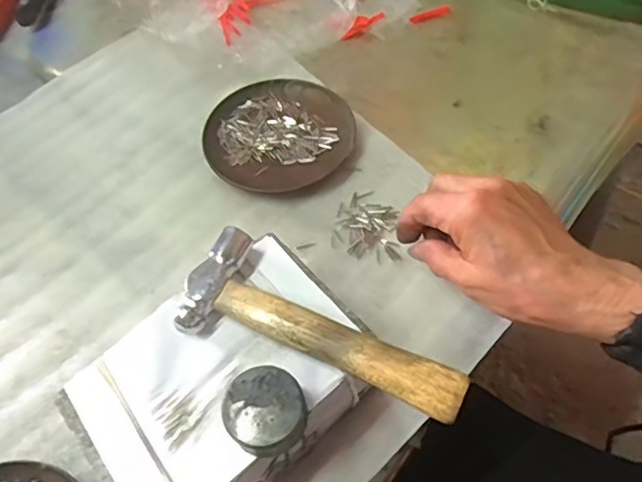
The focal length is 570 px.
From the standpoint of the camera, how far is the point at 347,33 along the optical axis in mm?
519

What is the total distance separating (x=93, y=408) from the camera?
28.8 cm

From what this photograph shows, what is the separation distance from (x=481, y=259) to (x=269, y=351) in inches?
4.86

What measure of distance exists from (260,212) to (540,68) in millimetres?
266

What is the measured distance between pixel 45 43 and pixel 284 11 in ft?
0.759

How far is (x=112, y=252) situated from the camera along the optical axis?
41.0cm

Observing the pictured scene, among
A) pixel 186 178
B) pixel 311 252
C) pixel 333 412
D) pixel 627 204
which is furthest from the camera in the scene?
pixel 627 204

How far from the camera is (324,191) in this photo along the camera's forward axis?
16.81 inches

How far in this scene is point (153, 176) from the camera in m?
0.446

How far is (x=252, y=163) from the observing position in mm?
436

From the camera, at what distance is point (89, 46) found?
0.540 meters

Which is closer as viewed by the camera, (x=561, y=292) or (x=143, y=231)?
(x=561, y=292)

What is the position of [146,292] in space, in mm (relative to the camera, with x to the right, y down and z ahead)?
(-119, 35, 390)

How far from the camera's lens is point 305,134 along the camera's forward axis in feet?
1.475

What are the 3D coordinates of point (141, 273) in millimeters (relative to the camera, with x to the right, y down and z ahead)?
(-125, 22, 399)

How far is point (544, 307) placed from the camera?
0.293 meters

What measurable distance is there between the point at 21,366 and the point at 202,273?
0.512 ft

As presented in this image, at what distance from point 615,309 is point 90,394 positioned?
0.265 meters

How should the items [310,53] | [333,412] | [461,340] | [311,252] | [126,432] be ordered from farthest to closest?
[310,53]
[311,252]
[461,340]
[333,412]
[126,432]

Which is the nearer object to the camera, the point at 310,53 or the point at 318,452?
the point at 318,452

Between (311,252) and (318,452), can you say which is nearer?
(318,452)

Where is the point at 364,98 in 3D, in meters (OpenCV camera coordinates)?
(0.036, -0.118, 0.476)

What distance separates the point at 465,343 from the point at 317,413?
101 millimetres
